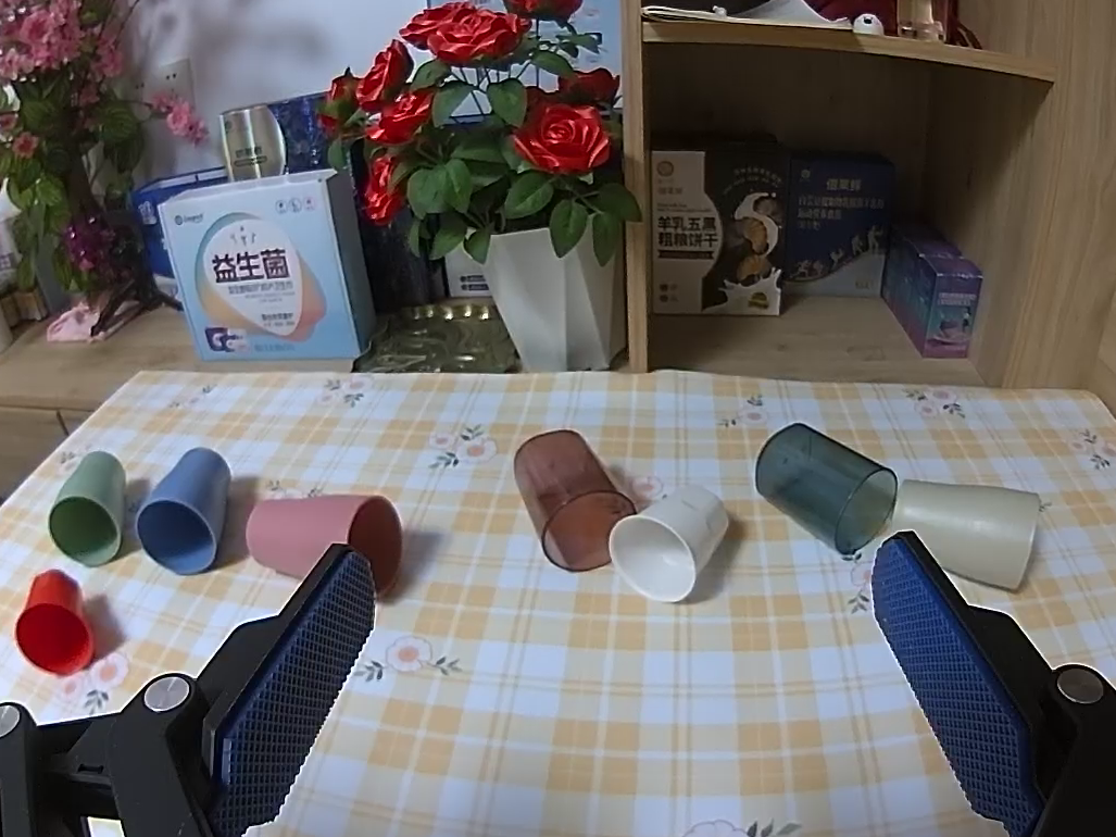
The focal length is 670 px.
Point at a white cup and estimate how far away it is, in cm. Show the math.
Pixel: (661, 547)
Opposite edges: (635, 589), (697, 487)
Span in the image = √((697 − 635)² + (589 − 487)²) = 119 px
Actual span ≈ 8.1 cm
Distance from the camera = focal length × actual span / span in the image = 670 × 8.1 / 119 = 45.6 cm
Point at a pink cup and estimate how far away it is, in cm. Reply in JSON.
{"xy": [292, 537], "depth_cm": 41.3}
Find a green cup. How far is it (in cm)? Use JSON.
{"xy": [87, 513], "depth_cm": 45.1}
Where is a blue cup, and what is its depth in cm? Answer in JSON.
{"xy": [172, 527], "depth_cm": 45.7}
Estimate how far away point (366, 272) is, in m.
0.827
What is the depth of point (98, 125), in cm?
81.6
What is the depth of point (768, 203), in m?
0.800
